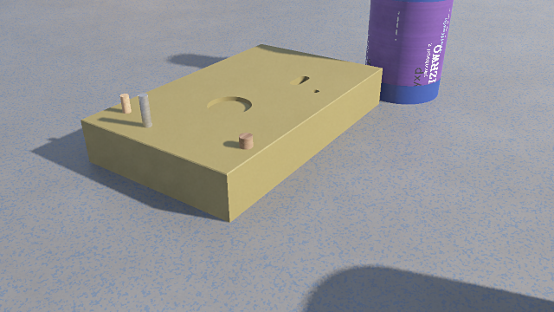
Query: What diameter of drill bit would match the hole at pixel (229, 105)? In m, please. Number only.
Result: 0.028
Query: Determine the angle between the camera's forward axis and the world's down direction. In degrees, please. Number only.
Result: 61
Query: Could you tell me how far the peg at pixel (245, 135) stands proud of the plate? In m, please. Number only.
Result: 0.006
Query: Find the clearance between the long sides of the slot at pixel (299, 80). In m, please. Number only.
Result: 0.008
